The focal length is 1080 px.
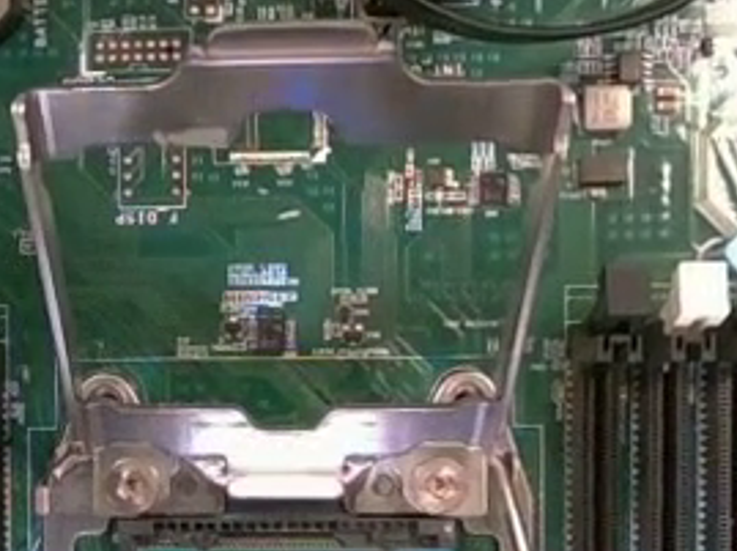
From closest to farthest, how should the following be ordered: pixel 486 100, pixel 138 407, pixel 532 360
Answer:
pixel 486 100 → pixel 138 407 → pixel 532 360

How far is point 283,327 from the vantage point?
0.561 ft

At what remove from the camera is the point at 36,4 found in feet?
0.571

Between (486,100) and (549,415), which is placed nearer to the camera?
(486,100)

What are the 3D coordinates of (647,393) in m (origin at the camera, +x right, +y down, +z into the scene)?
(0.042, 0.018, 0.171)

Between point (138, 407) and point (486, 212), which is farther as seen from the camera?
point (486, 212)

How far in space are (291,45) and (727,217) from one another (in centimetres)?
9.0

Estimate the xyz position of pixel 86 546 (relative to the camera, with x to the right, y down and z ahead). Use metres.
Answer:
(-0.044, 0.042, 0.162)

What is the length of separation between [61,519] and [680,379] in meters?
0.097

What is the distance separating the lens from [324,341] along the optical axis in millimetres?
172

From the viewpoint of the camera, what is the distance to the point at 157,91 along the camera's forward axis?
0.120 m

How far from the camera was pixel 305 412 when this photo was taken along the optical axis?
0.170 meters

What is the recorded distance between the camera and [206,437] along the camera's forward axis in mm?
159

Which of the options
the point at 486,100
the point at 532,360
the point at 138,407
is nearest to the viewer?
the point at 486,100

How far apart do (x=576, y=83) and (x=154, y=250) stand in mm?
71

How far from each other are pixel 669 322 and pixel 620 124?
0.110 ft

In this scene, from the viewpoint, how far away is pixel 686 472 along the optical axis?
171 millimetres

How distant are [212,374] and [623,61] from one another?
80 millimetres

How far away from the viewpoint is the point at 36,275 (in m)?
0.169

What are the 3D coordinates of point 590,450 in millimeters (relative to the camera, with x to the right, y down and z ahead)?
(33, 27, 169)

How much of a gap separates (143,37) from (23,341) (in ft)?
0.171

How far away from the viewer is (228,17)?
0.579ft

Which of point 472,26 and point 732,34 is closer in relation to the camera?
point 472,26
